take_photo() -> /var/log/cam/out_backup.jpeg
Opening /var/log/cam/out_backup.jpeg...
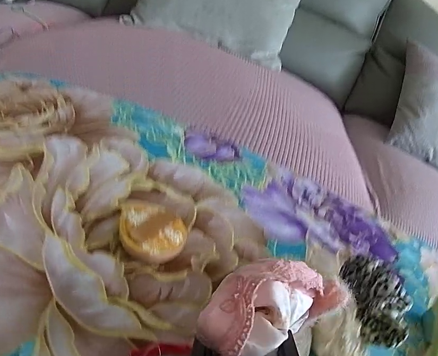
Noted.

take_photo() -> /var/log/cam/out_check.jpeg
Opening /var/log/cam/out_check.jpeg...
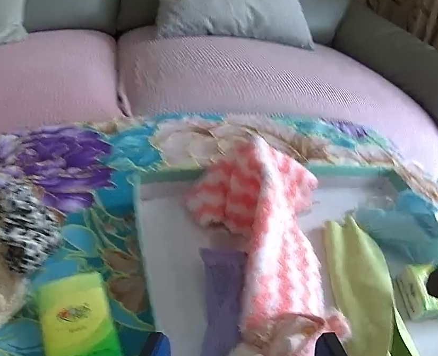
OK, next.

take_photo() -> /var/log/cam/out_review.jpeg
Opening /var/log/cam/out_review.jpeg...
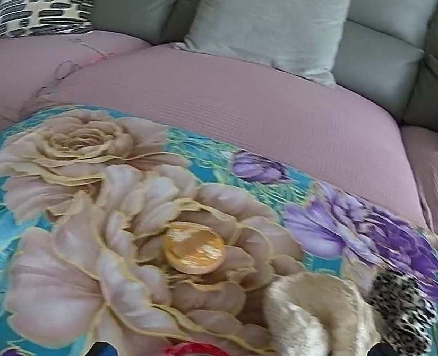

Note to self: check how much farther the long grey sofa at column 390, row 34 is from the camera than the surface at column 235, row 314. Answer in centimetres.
61.1 centimeters
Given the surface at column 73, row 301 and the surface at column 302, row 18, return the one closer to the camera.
the surface at column 73, row 301
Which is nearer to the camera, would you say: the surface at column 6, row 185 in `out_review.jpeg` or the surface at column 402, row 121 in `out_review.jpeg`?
the surface at column 6, row 185 in `out_review.jpeg`
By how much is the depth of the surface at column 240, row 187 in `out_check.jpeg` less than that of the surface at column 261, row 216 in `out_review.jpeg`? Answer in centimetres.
7.2 centimeters
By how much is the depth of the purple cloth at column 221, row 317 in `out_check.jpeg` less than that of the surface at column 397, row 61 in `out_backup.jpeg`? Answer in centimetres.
68.2 centimeters
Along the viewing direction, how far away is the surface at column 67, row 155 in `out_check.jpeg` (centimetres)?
31.9 centimeters
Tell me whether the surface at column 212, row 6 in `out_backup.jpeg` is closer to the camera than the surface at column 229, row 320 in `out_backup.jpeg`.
no
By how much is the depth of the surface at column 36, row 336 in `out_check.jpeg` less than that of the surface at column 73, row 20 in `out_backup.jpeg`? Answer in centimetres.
61.7 centimeters
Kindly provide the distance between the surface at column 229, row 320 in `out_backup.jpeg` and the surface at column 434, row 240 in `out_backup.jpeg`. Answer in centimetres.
51.6 centimeters
